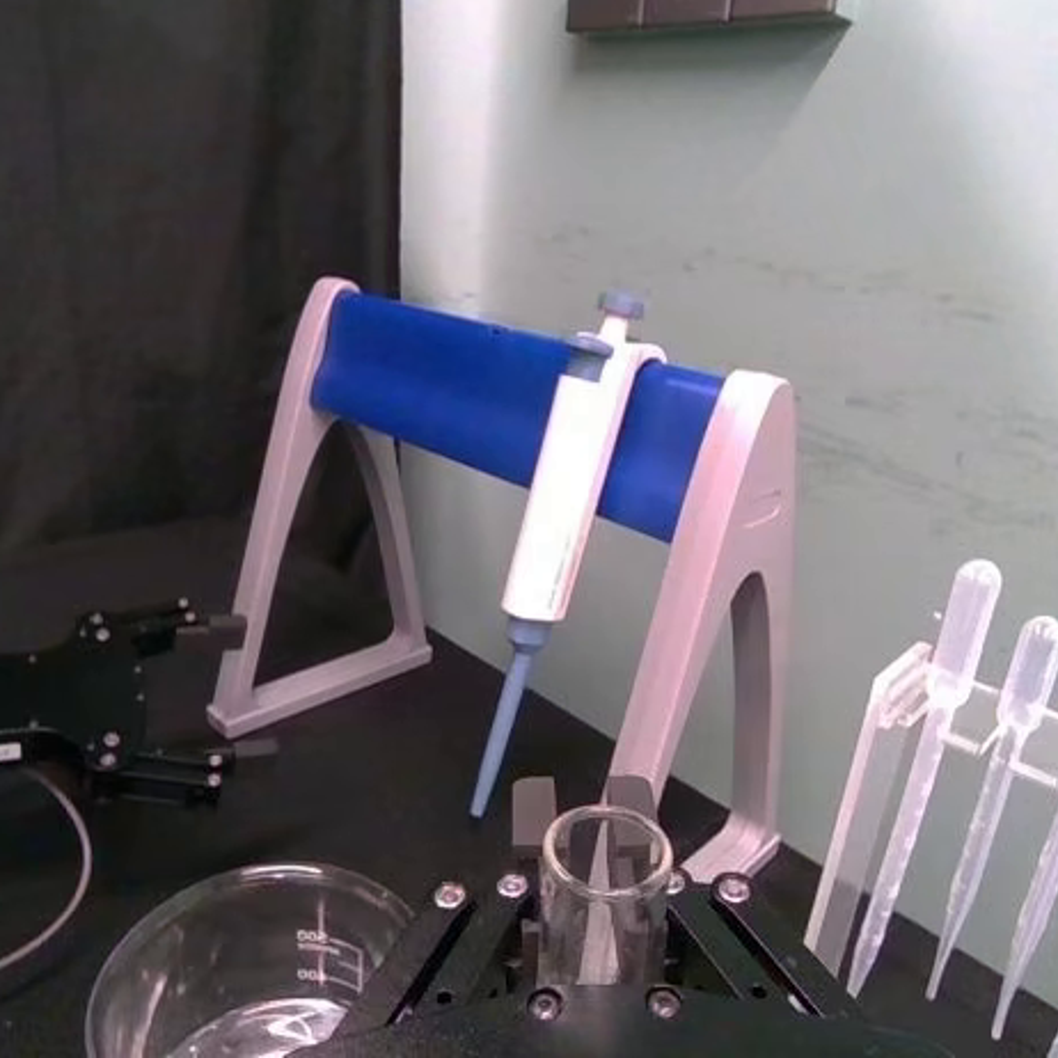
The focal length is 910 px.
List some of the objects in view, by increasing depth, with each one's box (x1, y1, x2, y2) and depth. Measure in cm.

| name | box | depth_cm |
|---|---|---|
| white and blue micropipette | [847, 559, 1001, 996] | 30.9 |
| white and blue micropipette | [469, 293, 664, 818] | 36.2 |

